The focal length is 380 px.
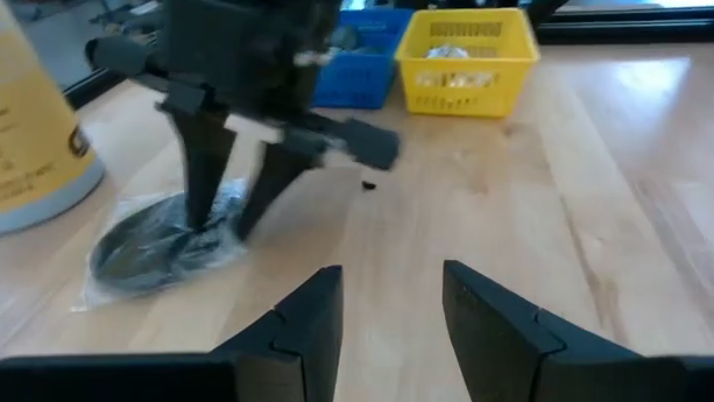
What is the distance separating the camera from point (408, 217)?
0.25 metres

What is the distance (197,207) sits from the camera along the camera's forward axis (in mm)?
237

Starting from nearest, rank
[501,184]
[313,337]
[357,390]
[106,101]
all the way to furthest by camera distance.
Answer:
[313,337] → [357,390] → [501,184] → [106,101]

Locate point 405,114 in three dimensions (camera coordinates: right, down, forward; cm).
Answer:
(4.7, -8.3, 36.6)

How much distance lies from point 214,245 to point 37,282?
0.366 ft

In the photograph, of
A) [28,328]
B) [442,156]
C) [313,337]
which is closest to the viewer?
[313,337]

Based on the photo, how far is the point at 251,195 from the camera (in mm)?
225

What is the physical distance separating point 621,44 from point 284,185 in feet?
1.58

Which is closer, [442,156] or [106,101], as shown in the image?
[442,156]

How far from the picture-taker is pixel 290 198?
0.910ft

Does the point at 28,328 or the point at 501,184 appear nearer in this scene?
the point at 28,328

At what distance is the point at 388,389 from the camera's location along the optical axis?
0.16m

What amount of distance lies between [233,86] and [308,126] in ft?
0.16

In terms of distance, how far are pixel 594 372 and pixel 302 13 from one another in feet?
0.65

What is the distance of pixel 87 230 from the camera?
26.6cm

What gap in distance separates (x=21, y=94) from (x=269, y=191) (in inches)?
7.17

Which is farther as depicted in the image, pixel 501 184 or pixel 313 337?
pixel 501 184

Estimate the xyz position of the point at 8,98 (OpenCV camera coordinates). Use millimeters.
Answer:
(-222, -65, 238)

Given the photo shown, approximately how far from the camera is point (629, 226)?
0.23m

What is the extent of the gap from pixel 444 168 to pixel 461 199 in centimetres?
4.0

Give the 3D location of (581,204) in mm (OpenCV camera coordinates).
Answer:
(149, 2, 249)

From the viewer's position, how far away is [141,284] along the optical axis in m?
0.21

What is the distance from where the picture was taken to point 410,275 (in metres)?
0.21
